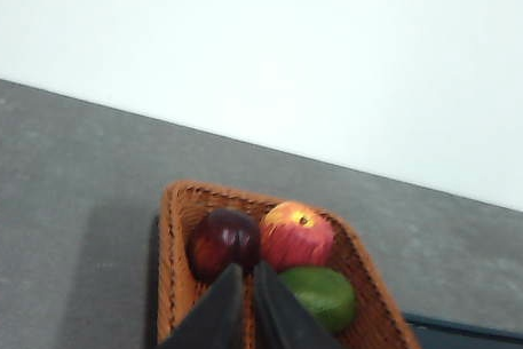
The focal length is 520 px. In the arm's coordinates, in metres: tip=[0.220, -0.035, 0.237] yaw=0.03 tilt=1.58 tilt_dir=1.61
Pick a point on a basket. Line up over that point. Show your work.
Basket: pixel (174, 258)
Where the gripper would land: below the image
Error right in the image ≈ -0.015 m
Error up in the image ≈ 0.232 m
Image right, in the arm's axes = (cos(yaw), sin(yaw)) = (cos(0.03), sin(0.03)) = (1.000, 0.030)
Image up, in the arm's axes = (-sin(yaw), cos(yaw)) = (-0.030, 1.000)
Move = error right * image right + error up * image up = -0.015 * (1.000, 0.030) + 0.232 * (-0.030, 1.000) = (-0.022, 0.232) m
Target = tip + move = (0.220, -0.035) + (-0.022, 0.232) = (0.198, 0.197) m
Length of the move = sqrt((-0.022)^2 + 0.232^2) = 0.233 m
Lined up to begin with (within 0.02 m)? 0.233 >= 0.02, so no
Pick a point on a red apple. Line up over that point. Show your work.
Red apple: pixel (296, 235)
Where the gripper would land: below the image
Error right in the image ≈ 0.082 m
Error up in the image ≈ 0.295 m
Image right, in the arm's axes = (cos(yaw), sin(yaw)) = (cos(0.03), sin(0.03)) = (1.000, 0.030)
Image up, in the arm's axes = (-sin(yaw), cos(yaw)) = (-0.030, 1.000)
Move = error right * image right + error up * image up = 0.082 * (1.000, 0.030) + 0.295 * (-0.030, 1.000) = (0.073, 0.297) m
Target = tip + move = (0.220, -0.035) + (0.073, 0.297) = (0.293, 0.262) m
Length of the move = sqrt(0.073^2 + 0.297^2) = 0.306 m
Lined up to begin with (within 0.02 m)? 0.306 >= 0.02, so no
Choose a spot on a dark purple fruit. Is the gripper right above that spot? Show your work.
Dark purple fruit: pixel (223, 239)
Where the gripper would land: below the image
Error right in the image ≈ 0.020 m
Error up in the image ≈ 0.278 m
Image right, in the arm's axes = (cos(yaw), sin(yaw)) = (cos(0.03), sin(0.03)) = (1.000, 0.030)
Image up, in the arm's axes = (-sin(yaw), cos(yaw)) = (-0.030, 1.000)
Move = error right * image right + error up * image up = 0.020 * (1.000, 0.030) + 0.278 * (-0.030, 1.000) = (0.012, 0.279) m
Target = tip + move = (0.220, -0.035) + (0.012, 0.279) = (0.232, 0.244) m
Length of the move = sqrt(0.012^2 + 0.279^2) = 0.279 m
Lined up (within 0.02 m)? 0.279 >= 0.02, so no
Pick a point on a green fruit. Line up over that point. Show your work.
Green fruit: pixel (321, 294)
Where the gripper would land: below the image
Error right in the image ≈ 0.104 m
Error up in the image ≈ 0.245 m
Image right, in the arm's axes = (cos(yaw), sin(yaw)) = (cos(0.03), sin(0.03)) = (1.000, 0.030)
Image up, in the arm's axes = (-sin(yaw), cos(yaw)) = (-0.030, 1.000)
Move = error right * image right + error up * image up = 0.104 * (1.000, 0.030) + 0.245 * (-0.030, 1.000) = (0.097, 0.248) m
Target = tip + move = (0.220, -0.035) + (0.097, 0.248) = (0.317, 0.213) m
Length of the move = sqrt(0.097^2 + 0.248^2) = 0.266 m
Lined up to begin with (within 0.02 m)? 0.266 >= 0.02, so no
